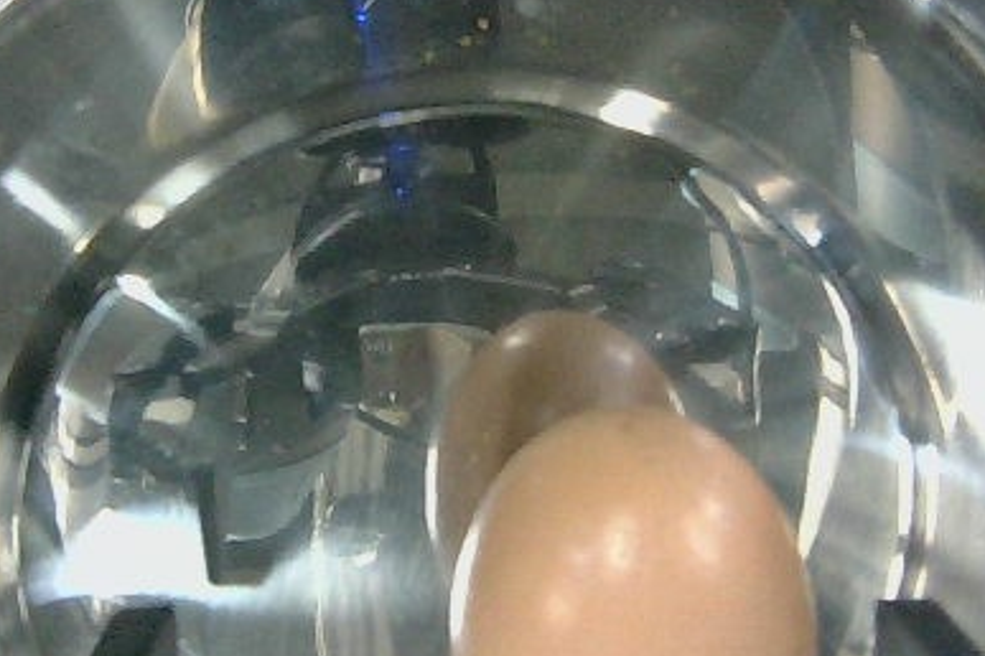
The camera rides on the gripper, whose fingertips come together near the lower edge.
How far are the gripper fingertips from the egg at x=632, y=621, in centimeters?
That's about 5.1 cm.
